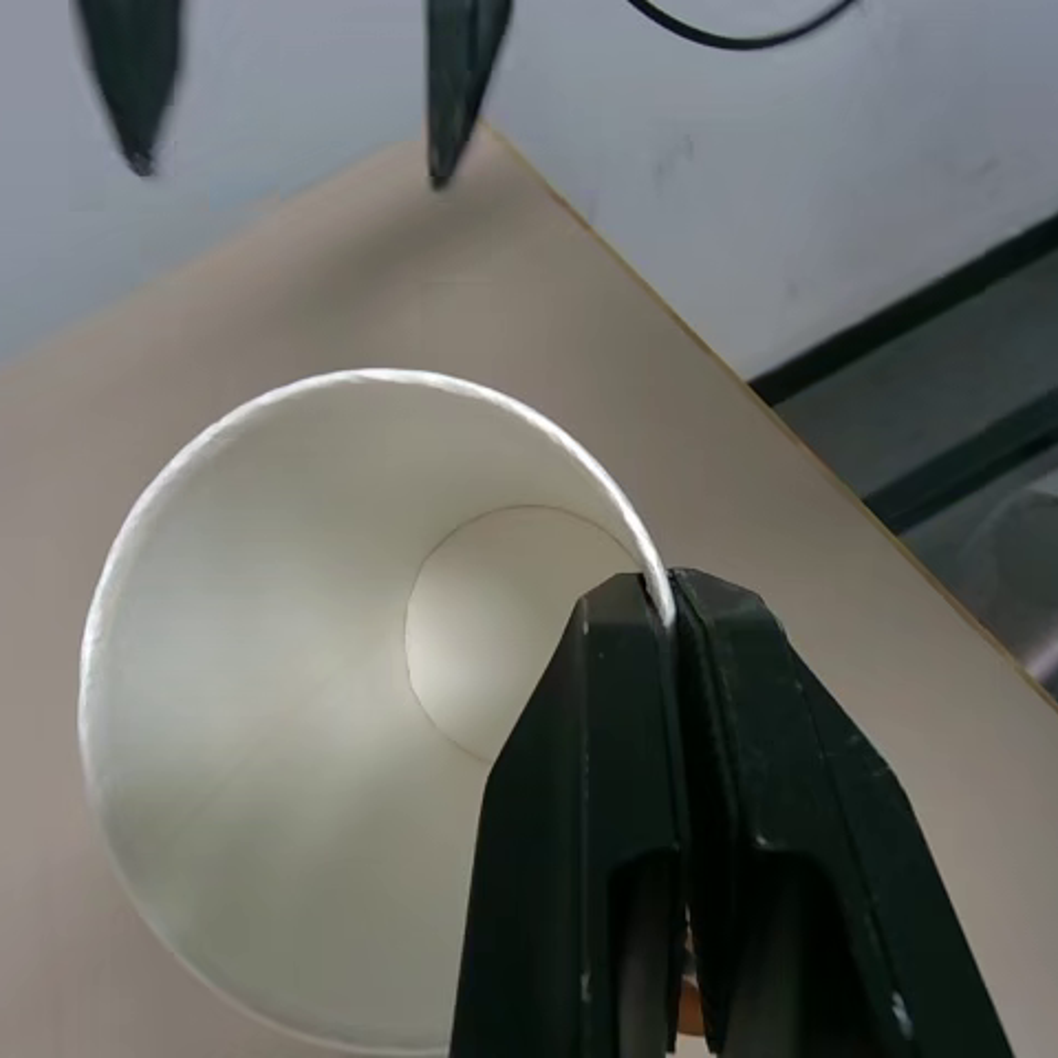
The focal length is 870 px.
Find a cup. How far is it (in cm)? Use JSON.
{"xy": [338, 589], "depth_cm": 14.3}
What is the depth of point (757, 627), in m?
0.08
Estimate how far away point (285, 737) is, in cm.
13.1
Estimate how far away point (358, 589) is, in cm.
14.8
